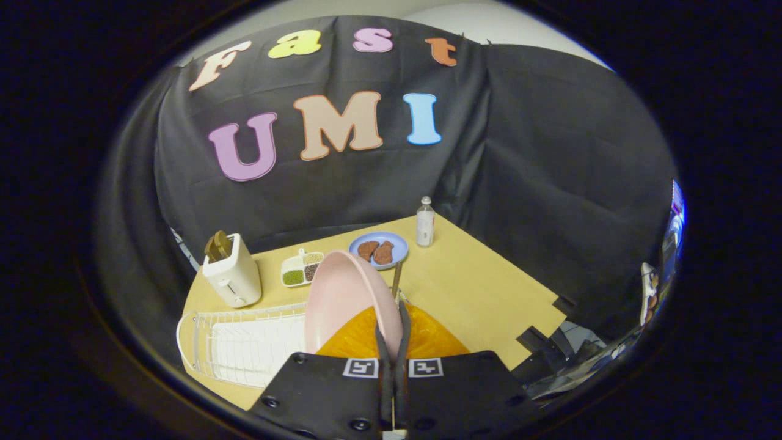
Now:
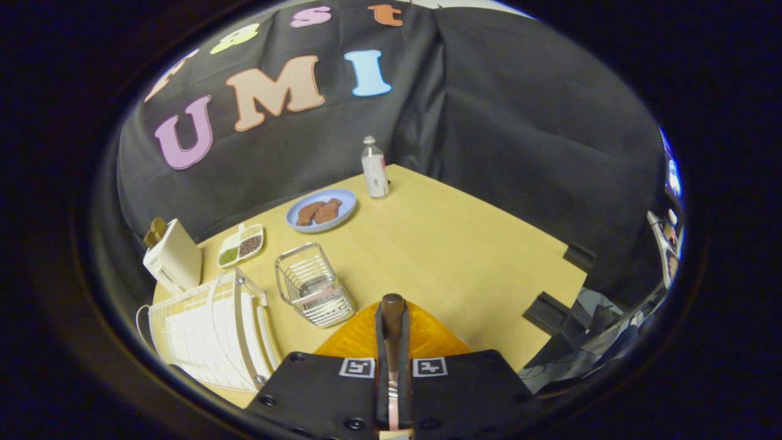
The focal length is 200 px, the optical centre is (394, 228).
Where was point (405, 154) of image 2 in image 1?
[442, 202]
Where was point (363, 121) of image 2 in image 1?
[413, 169]
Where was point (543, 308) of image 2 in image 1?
[530, 335]
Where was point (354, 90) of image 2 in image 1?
[409, 137]
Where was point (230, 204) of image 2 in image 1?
[282, 223]
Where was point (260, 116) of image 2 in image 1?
[325, 149]
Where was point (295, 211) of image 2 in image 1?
[355, 247]
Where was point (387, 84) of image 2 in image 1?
[438, 134]
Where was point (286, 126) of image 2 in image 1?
[344, 161]
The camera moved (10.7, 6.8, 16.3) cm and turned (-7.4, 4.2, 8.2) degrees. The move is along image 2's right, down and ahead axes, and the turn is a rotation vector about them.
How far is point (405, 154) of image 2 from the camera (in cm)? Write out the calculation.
In image 1: (442, 202)
Lens distortion: too large to triangulate
Depth ≈ 97.6 cm
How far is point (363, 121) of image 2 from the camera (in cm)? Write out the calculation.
In image 1: (413, 169)
Lens distortion: too large to triangulate
Depth ≈ 77.5 cm
